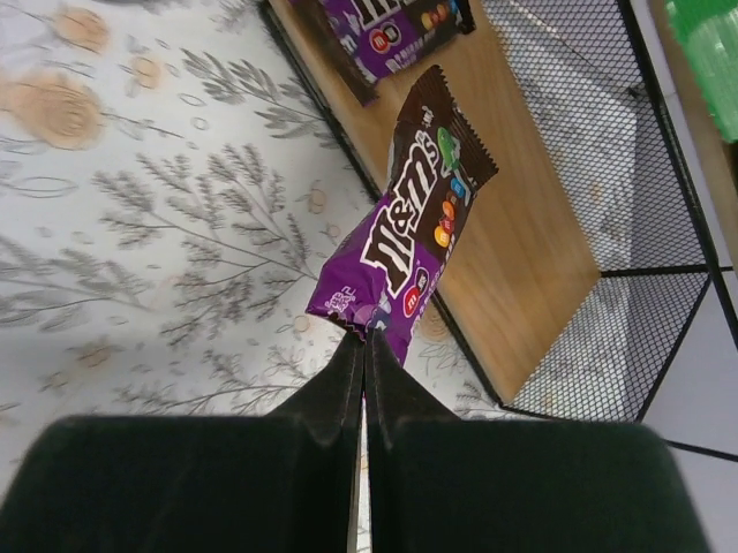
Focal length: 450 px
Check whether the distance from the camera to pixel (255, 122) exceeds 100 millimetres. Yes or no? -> yes
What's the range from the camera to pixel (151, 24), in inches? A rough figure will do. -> Roughly 8 inches from the viewpoint.
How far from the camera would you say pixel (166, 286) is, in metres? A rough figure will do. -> Close to 0.20 metres.
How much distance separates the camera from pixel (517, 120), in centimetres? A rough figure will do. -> I'd say 33 centimetres.
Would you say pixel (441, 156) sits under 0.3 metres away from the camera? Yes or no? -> yes
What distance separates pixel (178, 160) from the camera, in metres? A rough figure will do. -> Depth: 0.21 metres.
